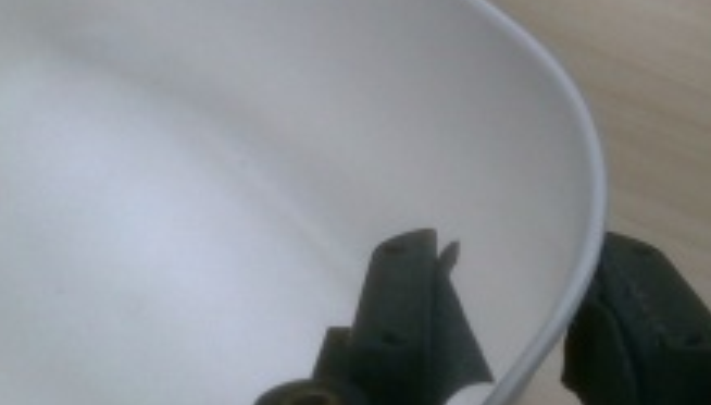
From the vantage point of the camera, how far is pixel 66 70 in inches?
11.73

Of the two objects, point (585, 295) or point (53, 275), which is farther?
point (53, 275)

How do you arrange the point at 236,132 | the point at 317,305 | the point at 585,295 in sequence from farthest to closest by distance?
the point at 236,132, the point at 317,305, the point at 585,295

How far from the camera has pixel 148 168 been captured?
277mm

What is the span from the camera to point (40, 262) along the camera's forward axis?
0.27 m

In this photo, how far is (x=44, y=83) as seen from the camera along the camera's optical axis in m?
0.30

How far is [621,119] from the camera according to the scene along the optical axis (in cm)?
26.6

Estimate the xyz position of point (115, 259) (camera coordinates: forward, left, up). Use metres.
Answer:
(0.267, 0.085, -0.021)

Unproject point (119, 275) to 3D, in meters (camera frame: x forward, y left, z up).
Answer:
(0.264, 0.083, -0.027)

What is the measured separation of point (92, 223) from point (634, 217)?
19.8 cm

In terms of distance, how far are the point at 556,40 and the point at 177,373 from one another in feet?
0.63

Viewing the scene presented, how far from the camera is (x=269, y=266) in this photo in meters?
0.25

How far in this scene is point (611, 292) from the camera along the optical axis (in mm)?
84

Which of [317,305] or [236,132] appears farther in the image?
[236,132]

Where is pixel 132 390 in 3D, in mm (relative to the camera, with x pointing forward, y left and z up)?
(246, 74, -63)

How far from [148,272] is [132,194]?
0.104ft

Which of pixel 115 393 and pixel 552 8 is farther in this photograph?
pixel 552 8

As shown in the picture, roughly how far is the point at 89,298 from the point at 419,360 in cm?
21.5

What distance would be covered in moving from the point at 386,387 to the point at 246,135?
202 millimetres

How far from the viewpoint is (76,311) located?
262mm

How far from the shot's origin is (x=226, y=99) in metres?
0.27

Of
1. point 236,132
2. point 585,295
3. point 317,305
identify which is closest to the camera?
point 585,295

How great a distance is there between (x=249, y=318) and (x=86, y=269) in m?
0.07
